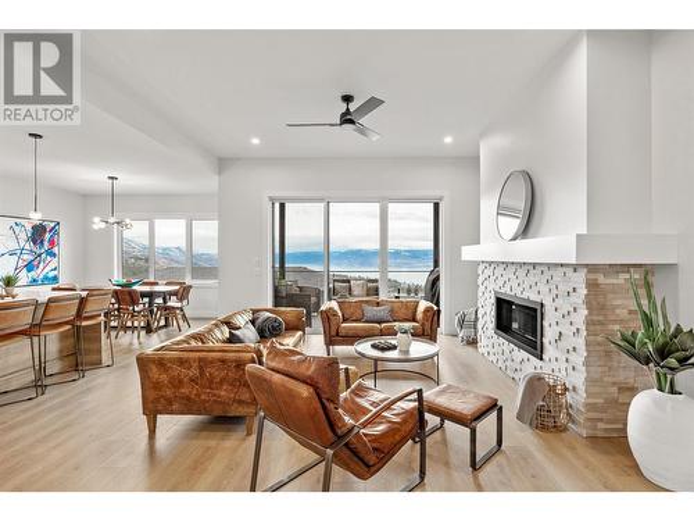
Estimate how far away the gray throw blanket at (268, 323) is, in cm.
409.0
